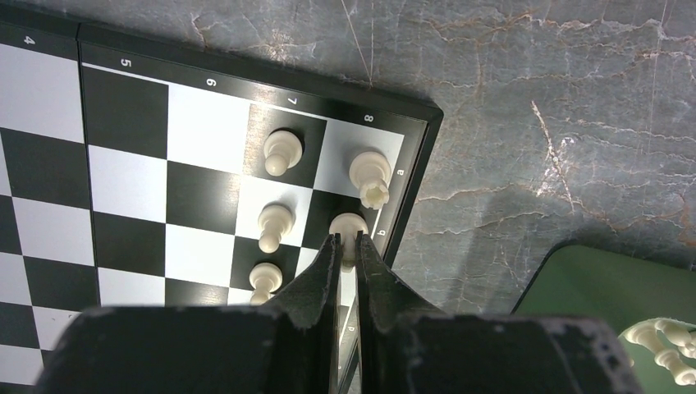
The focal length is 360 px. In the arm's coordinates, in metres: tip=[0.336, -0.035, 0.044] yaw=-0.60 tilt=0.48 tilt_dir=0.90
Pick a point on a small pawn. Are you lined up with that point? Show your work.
Small pawn: at (281, 145)
Spot straight below the gripper: (348, 223)
Offset right in the picture ~ -0.027 m
Offset up in the picture ~ 0.040 m
Picture right, in the arm's axes = (cos(yaw), sin(yaw)) = (cos(-0.60), sin(-0.60)) = (0.825, -0.565)
Picture up, in the arm's axes = (-sin(yaw), cos(yaw)) = (0.565, 0.825)
Move = offset right * picture right + offset up * picture up = -0.027 * (0.825, -0.565) + 0.040 * (0.565, 0.825) = (0.000, 0.048) m
Target = tip + move = (0.336, -0.035) + (0.000, 0.048) = (0.336, 0.013) m
Distance to move = sqrt(0.000**2 + 0.048**2) = 0.048 m
Lined up (within 0.02 m)? 0.048 >= 0.02, so no
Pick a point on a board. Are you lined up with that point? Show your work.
Board: at (141, 118)
Spot straight below the gripper: (348, 223)
Offset right in the picture ~ -0.084 m
Offset up in the picture ~ 0.049 m
Picture right, in the arm's axes = (cos(yaw), sin(yaw)) = (cos(-0.60), sin(-0.60)) = (0.825, -0.565)
Picture up, in the arm's axes = (-sin(yaw), cos(yaw)) = (0.565, 0.825)
Move = offset right * picture right + offset up * picture up = -0.084 * (0.825, -0.565) + 0.049 * (0.565, 0.825) = (-0.042, 0.088) m
Target = tip + move = (0.336, -0.035) + (-0.042, 0.088) = (0.294, 0.053) m
Distance to move = sqrt((-0.042)**2 + 0.088**2) = 0.098 m
Lined up (within 0.02 m)? 0.098 >= 0.02, so no
